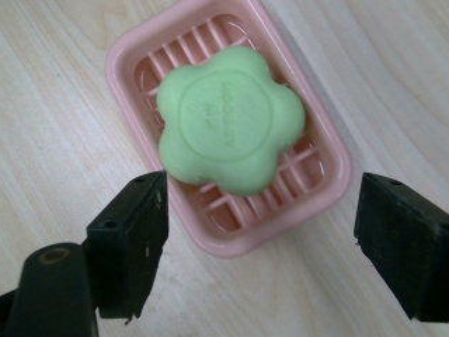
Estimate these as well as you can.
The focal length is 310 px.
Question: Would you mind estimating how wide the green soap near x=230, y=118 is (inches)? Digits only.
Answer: 2.4

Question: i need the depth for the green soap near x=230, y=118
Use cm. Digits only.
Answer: 12.6

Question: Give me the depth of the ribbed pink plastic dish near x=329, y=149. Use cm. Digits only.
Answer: 13.9

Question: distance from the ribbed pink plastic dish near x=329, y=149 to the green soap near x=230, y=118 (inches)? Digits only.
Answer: 1.9

